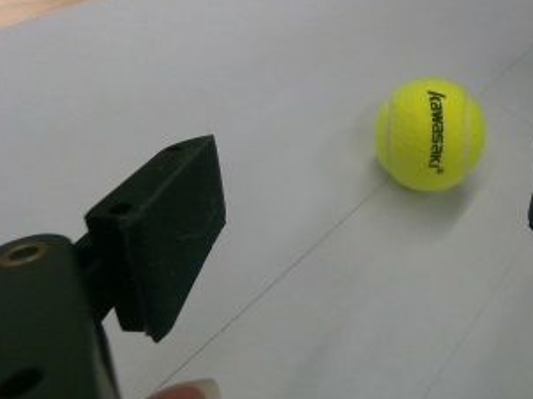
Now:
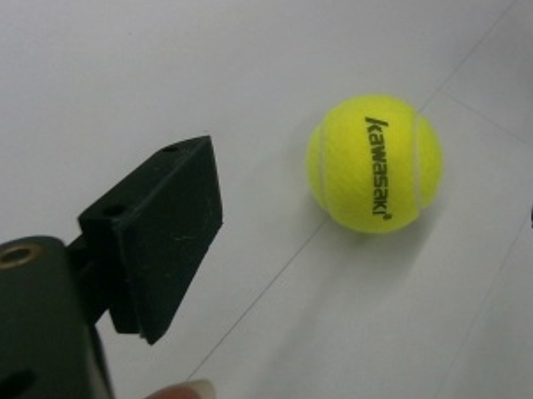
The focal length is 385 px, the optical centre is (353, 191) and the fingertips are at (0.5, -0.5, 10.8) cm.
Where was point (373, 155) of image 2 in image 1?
[433, 118]
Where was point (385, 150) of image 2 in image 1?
[442, 115]
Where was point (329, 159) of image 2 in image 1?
[396, 121]
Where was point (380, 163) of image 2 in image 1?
[438, 124]
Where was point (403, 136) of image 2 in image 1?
[457, 106]
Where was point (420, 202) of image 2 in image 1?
[467, 162]
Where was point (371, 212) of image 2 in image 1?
[427, 165]
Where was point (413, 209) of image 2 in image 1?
[461, 168]
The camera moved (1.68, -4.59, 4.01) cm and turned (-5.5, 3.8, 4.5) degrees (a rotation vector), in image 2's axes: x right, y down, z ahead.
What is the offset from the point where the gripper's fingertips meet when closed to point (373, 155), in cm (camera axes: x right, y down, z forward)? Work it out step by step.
Same point in image 1: (433, 118)
Lens distortion: small
With the camera's turn undone = (433, 118) rotated by (5.5, -3.8, -4.5) degrees = (401, 75)
Shift in y = 75 − 155 = -80 px
Pixels from centre = 75 − 191 = -116 px
Depth = (focal length × move down − pixels from centre × move ahead) / shift = (385 × (-4.59) − (-116) × 4.01) / (-80) = (-1767.15 − (-465.16)) / (-80) = -1301.99 / (-80) = 16.3 cm
Right of the camera = (x − centre x) × depth / focal length = (373 − 353) × 16.3 / 385 = 0.8 cm
Down from the camera = (y − centre y) × depth / focal length = (155 − 191) × 16.3 / 385 = -1.5 cm
Offset = (right, down, depth) − fingertips = (0.8, -1.5, 16.3) − (0.5, -0.5, 10.8) = (0.3, -1.0, 5.5) cm
Would closing now pinch that exact spot? no
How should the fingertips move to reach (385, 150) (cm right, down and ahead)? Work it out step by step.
Same point in image 1: (442, 115)
Lens distortion: small
With the camera's turn undone = (442, 115) rotated by (5.5, -3.8, -4.5) degrees = (410, 71)
Shift in y = 71 − 150 = -79 px
Pixels from centre = 71 − 191 = -120 px
Depth = (focal length × move down − pixels from centre × move ahead) / shift = (385 × (-4.59) − (-120) × 4.01) / (-79) = (-1767.15 − (-481.2)) / (-79) = -1285.95 / (-79) = 16.3 cm
Right of the camera = (x − centre x) × depth / focal length = (385 − 353) × 16.3 / 385 = 1.4 cm
Down from the camera = (y − centre y) × depth / focal length = (150 − 191) × 16.3 / 385 = -1.7 cm
Offset = (right, down, depth) − fingertips = (1.4, -1.7, 16.3) − (0.5, -0.5, 10.8) = (0.9, -1.2, 5.5) cm
Would closing now pinch that exact spot? no
